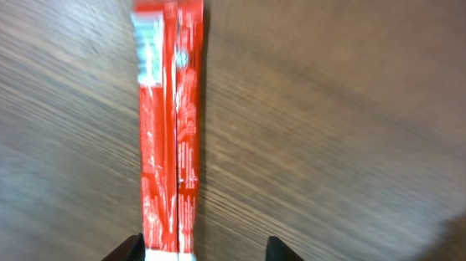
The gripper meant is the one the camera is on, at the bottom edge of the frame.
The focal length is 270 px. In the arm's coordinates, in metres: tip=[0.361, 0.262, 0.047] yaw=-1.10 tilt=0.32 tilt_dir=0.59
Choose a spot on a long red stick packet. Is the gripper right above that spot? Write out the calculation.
Long red stick packet: pixel (167, 19)
Where the gripper would land: (208, 202)
Offset right in the image ~ -0.020 m
Offset up in the image ~ 0.092 m
Image right, in the arm's axes = (cos(yaw), sin(yaw)) = (cos(-1.10), sin(-1.10)) = (0.454, -0.891)
Image up, in the arm's axes = (-sin(yaw), cos(yaw)) = (0.891, 0.454)
Move = offset right * image right + offset up * image up = -0.020 * (0.454, -0.891) + 0.092 * (0.891, 0.454) = (0.073, 0.060) m
New position = tip + move = (0.361, 0.262) + (0.073, 0.060) = (0.434, 0.322) m
Distance to move = sqrt(0.073**2 + 0.060**2) = 0.094 m
Lined up (within 0.02 m)? 0.094 >= 0.02, so no
